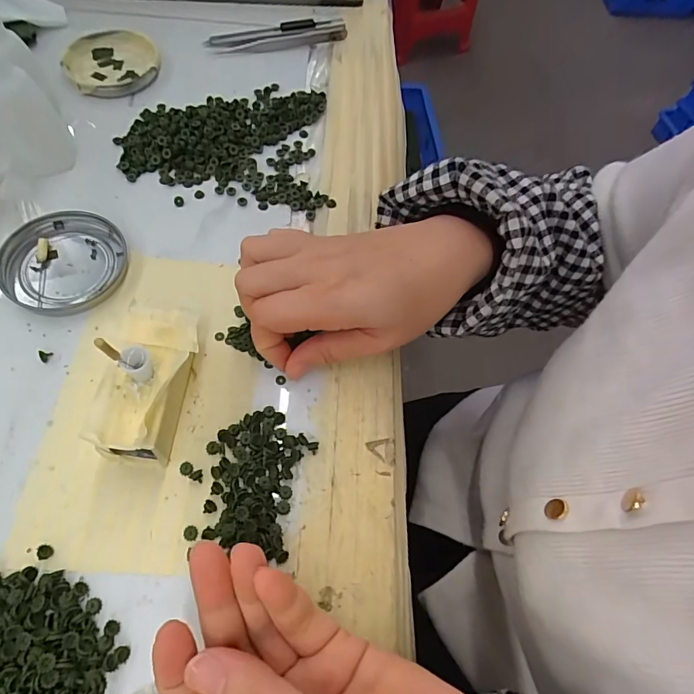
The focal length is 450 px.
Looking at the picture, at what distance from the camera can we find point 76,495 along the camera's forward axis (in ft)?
0.70

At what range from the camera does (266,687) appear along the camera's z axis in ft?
0.46

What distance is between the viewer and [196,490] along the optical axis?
222 millimetres

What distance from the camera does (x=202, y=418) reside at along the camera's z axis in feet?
0.80

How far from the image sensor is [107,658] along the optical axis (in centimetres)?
17.8

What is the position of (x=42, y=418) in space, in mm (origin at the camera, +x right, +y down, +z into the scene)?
(-173, 41, 229)

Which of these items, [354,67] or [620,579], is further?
[354,67]

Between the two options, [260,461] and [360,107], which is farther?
[360,107]

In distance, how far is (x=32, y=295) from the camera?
0.863ft

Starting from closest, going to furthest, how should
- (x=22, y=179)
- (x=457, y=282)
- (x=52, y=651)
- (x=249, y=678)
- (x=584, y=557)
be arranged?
(x=249, y=678) → (x=52, y=651) → (x=584, y=557) → (x=457, y=282) → (x=22, y=179)

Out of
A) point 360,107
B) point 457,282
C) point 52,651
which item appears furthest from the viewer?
point 360,107

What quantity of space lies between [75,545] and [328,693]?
5.46 inches

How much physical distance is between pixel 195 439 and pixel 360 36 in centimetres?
40.7

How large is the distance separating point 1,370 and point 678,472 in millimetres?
338

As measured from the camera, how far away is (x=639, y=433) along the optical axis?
0.688ft

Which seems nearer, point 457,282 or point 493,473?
point 457,282

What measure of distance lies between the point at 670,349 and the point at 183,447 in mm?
236

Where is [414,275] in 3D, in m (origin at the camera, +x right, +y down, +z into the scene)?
(0.032, -0.036, 0.239)

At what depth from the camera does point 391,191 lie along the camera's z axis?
283mm

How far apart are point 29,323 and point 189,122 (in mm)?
192

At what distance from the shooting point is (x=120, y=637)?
185 mm

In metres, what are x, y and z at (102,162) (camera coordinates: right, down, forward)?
(-0.189, -0.141, 0.330)

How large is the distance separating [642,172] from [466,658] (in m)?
0.34
